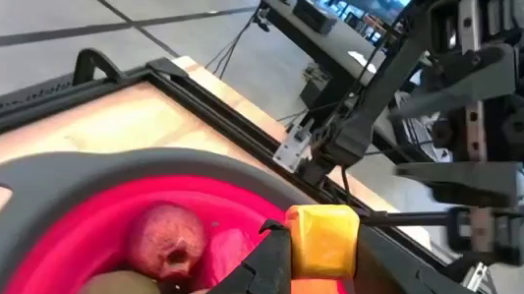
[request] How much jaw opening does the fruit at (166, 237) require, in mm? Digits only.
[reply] 39
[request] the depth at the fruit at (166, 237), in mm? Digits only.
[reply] 166
